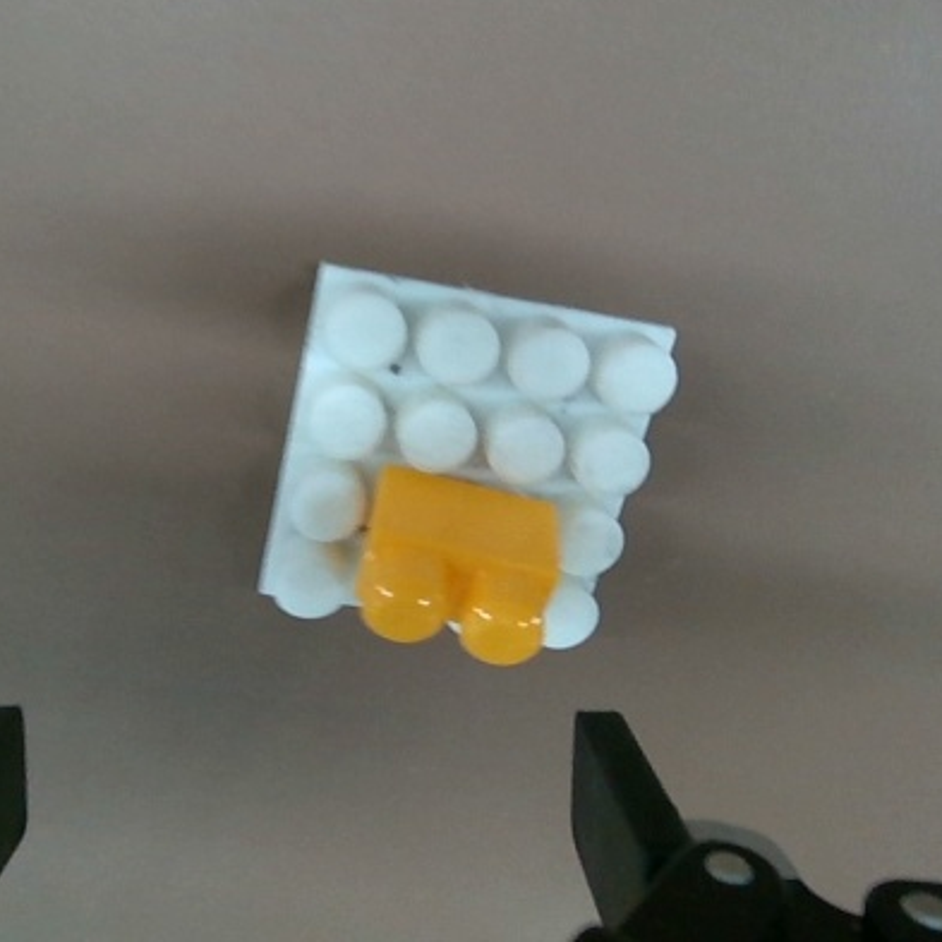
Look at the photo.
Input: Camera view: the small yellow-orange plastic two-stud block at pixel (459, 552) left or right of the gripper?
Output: Pretty sure it's right.
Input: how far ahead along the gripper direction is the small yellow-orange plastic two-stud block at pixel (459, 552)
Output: Around 133 millimetres to go.
